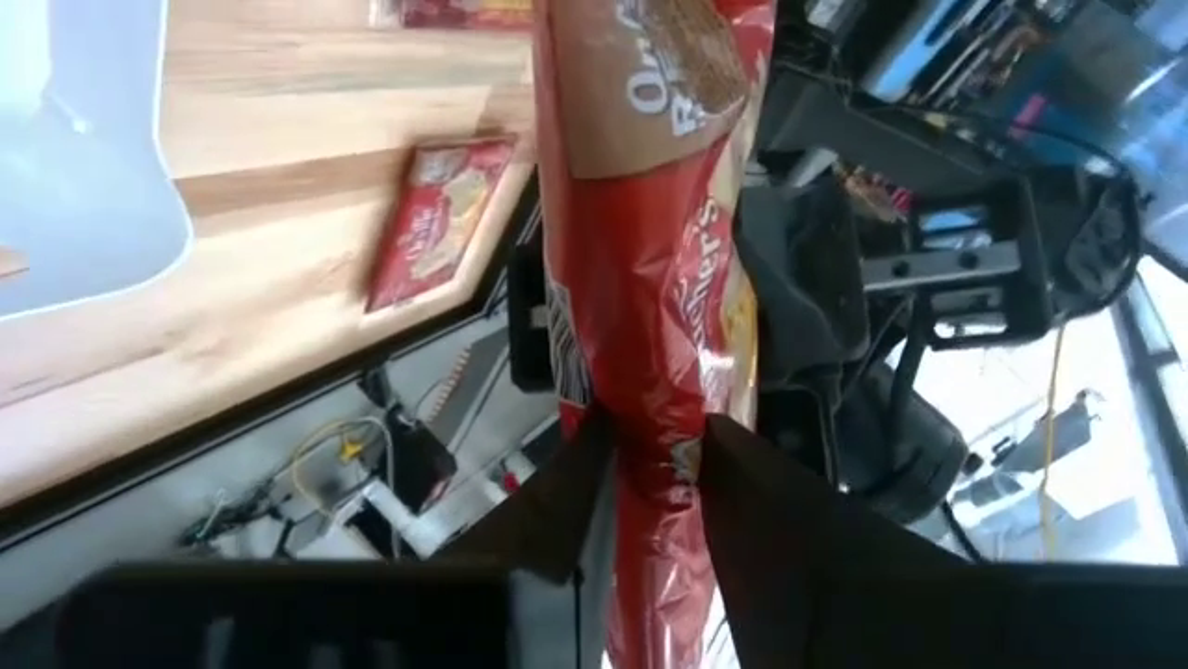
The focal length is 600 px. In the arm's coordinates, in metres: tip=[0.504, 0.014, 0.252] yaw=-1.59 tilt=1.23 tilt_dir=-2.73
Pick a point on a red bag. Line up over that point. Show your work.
Red bag: pixel (650, 64)
Where the gripper would land: (579, 375)
Error right in the picture ~ 0.038 m
Error up in the picture ~ 0.034 m
Picture right, in the arm's axes = (cos(yaw), sin(yaw)) = (cos(-1.59), sin(-1.59)) = (-0.019, -1.000)
Picture up, in the arm's axes = (-sin(yaw), cos(yaw)) = (1.000, -0.019)
Move = error right * picture right + error up * picture up = 0.038 * (-0.019, -1.000) + 0.034 * (1.000, -0.019) = (0.033, -0.039) m
Goal = tip + move = (0.504, 0.014) + (0.033, -0.039) = (0.537, -0.025) m
Distance to move = sqrt(0.033**2 + (-0.039)**2) = 0.051 m
Lined up before the move (within 0.02 m)? 0.051 >= 0.02, so no
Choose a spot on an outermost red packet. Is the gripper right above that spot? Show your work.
Outermost red packet: pixel (455, 170)
Where the gripper would land: (579, 375)
Error right in the picture ~ 0.079 m, after correcting for the viewing angle (in raw pixels, the point is left of the landing spot)
Error up in the picture ~ -0.307 m, after correcting for the viewing angle (in raw pixels, the point is above the landing spot)
Picture right, in the arm's axes = (cos(yaw), sin(yaw)) = (cos(-1.59), sin(-1.59)) = (-0.019, -1.000)
Picture up, in the arm's axes = (-sin(yaw), cos(yaw)) = (1.000, -0.019)
Move = error right * picture right + error up * picture up = 0.079 * (-0.019, -1.000) + (-0.307) * (1.000, -0.019) = (-0.309, -0.073) m
Goal = tip + move = (0.504, 0.014) + (-0.309, -0.073) = (0.195, -0.059) m
Distance to move = sqrt((-0.309)**2 + (-0.073)**2) = 0.318 m
Lined up (within 0.02 m)? 0.318 >= 0.02, so no
